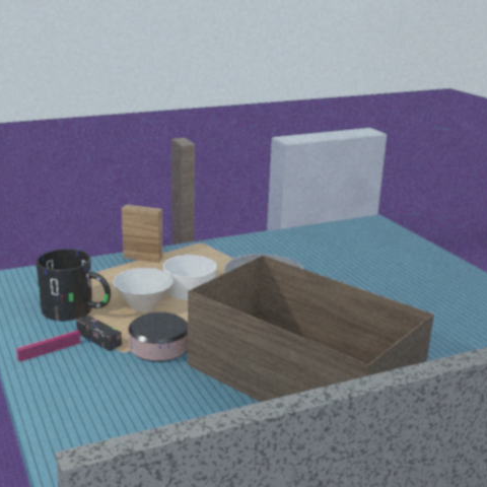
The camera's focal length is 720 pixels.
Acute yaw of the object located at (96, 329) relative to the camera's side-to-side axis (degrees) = 39°
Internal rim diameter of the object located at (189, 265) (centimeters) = 8 centimetres
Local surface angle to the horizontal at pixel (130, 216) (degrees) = 90°
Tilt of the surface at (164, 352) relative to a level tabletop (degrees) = 90°
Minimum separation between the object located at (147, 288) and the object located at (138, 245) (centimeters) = 12 centimetres
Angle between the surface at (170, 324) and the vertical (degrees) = 90°
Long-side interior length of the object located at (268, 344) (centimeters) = 26 centimetres
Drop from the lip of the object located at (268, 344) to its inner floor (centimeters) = 11 centimetres
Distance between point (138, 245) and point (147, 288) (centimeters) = 15 centimetres
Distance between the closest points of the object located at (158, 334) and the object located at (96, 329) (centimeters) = 1 centimetre
